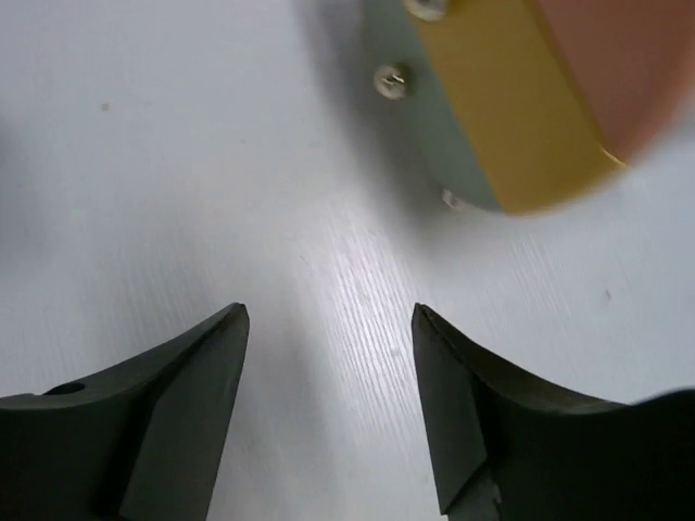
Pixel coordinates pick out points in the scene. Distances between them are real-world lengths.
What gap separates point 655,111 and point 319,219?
0.219 metres

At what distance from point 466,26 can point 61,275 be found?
29.0cm

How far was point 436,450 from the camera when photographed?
0.385ft

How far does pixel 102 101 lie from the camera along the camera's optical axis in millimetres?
305

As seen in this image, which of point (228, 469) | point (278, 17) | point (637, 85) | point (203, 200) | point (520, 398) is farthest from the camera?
point (278, 17)

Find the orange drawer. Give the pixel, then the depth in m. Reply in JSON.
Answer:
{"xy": [641, 65], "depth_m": 0.122}

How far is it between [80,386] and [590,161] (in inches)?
6.64

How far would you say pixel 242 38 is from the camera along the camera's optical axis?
32.3 cm

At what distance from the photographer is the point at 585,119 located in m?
0.147

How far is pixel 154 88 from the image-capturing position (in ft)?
1.019

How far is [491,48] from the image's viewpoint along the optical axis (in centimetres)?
17.7

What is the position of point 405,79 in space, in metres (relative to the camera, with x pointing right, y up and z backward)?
(0.036, 0.117, -0.264)

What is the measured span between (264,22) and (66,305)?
253 mm

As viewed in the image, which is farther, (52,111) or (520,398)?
(52,111)

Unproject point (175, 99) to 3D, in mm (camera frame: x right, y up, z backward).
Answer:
(-127, 124, -311)

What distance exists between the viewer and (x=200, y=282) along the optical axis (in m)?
0.297

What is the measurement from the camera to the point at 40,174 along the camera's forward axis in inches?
11.55
